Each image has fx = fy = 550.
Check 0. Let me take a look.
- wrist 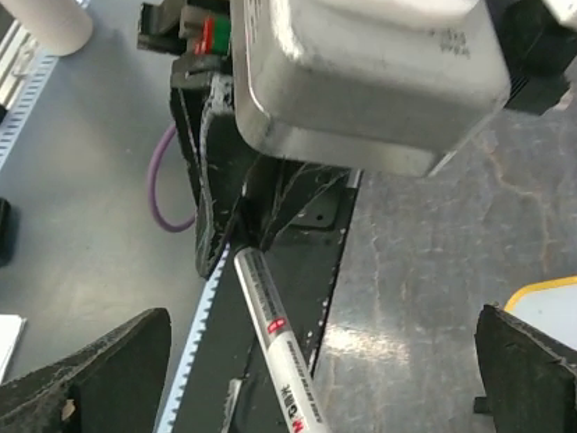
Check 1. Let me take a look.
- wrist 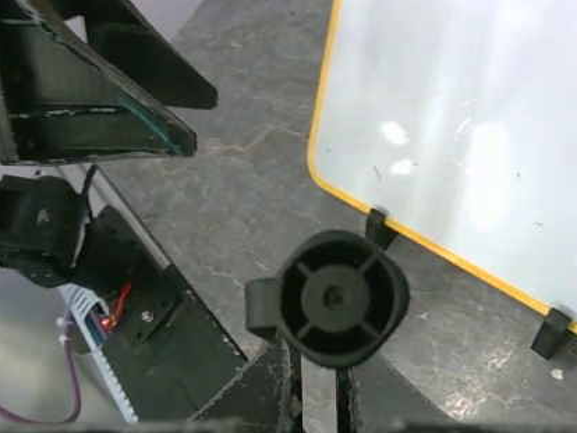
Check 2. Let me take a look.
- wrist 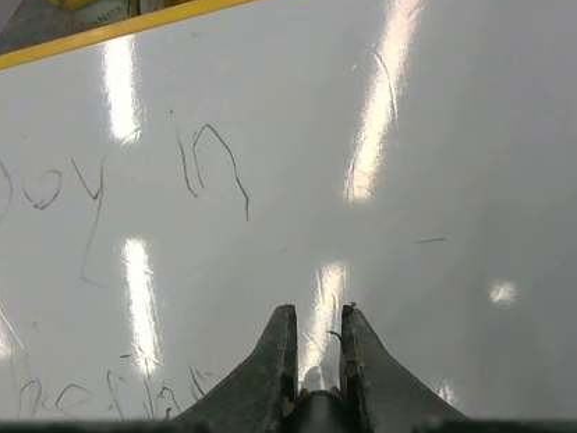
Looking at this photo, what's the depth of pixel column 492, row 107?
about 7.6 inches

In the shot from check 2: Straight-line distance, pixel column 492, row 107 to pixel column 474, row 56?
about 0.8 inches

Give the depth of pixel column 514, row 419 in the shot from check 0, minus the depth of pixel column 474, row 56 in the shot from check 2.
-3.3 inches

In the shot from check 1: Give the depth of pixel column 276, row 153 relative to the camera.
about 21.5 inches

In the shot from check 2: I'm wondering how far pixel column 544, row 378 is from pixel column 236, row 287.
about 5.1 inches

